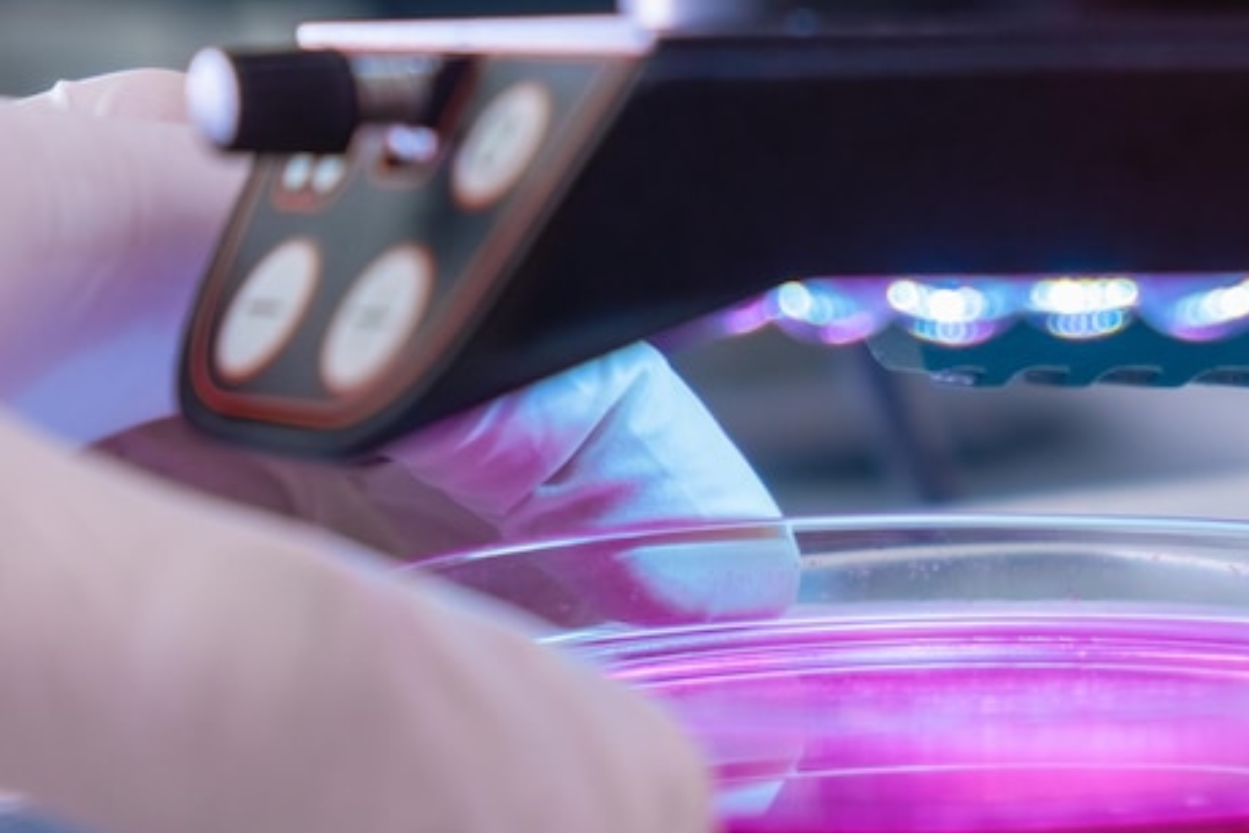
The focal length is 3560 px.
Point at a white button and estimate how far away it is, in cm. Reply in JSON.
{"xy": [377, 317], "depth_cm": 25.2}
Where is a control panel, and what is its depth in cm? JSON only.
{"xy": [371, 220], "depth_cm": 25.8}
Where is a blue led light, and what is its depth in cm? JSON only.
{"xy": [1117, 304], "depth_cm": 26.5}
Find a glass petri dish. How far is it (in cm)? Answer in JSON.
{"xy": [1088, 688], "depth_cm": 30.0}
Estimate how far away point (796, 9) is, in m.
0.263
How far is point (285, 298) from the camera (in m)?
0.261
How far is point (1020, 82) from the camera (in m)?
0.248
